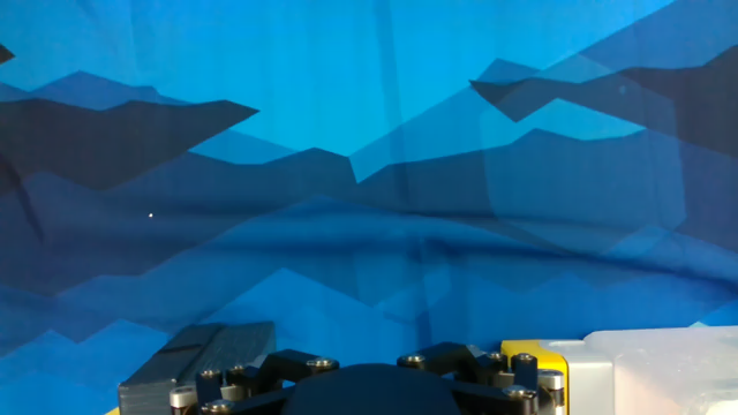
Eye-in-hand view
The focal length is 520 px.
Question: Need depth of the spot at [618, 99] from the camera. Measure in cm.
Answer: 45.1 centimeters

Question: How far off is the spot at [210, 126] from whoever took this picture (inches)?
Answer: 17.5 inches

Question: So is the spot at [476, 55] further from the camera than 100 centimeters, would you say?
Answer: No

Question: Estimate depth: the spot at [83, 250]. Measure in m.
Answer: 0.445 meters

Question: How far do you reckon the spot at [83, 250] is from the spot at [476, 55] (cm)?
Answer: 37.5 centimeters

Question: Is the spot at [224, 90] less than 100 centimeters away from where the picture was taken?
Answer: Yes

